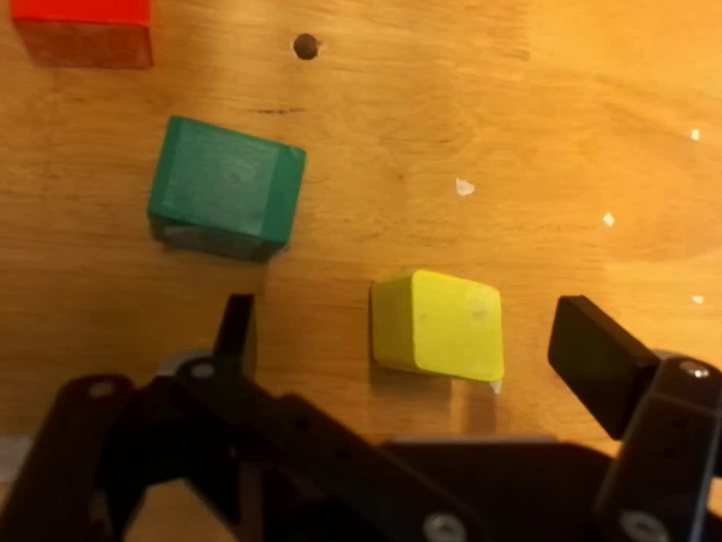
Length of the yellow cube near (436, 311)? Measure in centimetres.
Roughly 4.2 centimetres.
What's the minimum gripper opening that fits around the yellow cube near (436, 311)? Measure in centimetres.
Roughly 2.9 centimetres.
